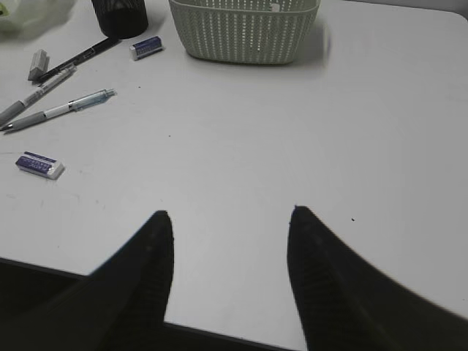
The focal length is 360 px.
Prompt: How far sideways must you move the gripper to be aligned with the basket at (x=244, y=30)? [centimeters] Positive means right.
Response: 2.5

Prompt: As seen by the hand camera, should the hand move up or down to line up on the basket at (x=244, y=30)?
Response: up

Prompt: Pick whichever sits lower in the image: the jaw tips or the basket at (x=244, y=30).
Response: the jaw tips

